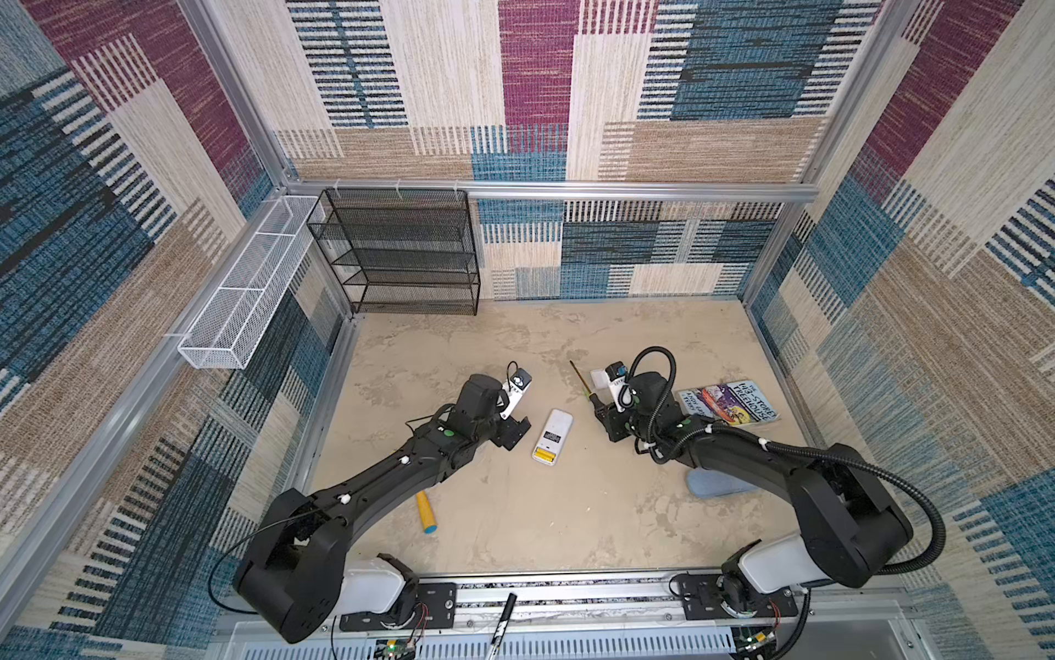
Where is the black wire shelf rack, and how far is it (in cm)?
(390, 251), 113.0 cm
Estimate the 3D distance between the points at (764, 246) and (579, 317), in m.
0.53
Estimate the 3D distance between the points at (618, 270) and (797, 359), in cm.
51.5
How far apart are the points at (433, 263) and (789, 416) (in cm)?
99.3
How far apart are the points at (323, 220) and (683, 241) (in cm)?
90.5
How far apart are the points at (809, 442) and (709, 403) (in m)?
0.27
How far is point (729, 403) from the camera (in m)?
0.98
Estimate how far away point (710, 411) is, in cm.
97.1
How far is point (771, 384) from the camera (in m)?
1.06
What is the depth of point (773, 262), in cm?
114.3
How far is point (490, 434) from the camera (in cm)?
73.3
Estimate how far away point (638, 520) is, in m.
0.85
